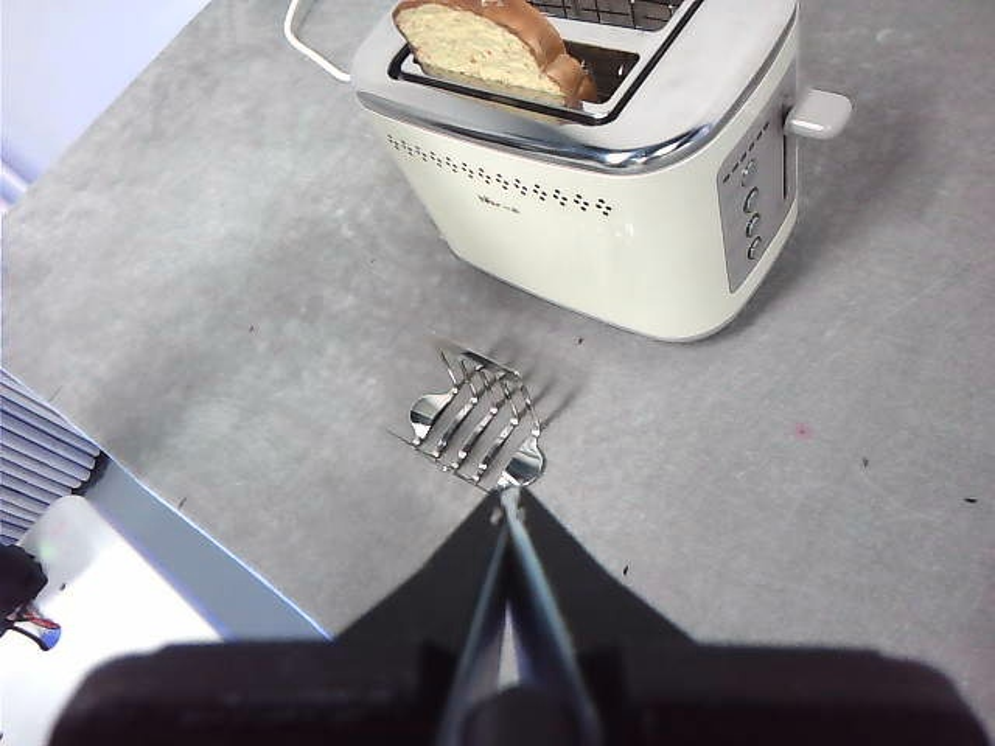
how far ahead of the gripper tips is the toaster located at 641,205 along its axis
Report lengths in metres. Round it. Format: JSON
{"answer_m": 0.25}

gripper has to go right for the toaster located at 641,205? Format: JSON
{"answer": true}

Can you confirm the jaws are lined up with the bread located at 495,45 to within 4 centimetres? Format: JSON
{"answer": false}

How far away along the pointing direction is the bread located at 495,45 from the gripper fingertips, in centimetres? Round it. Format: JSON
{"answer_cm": 28}

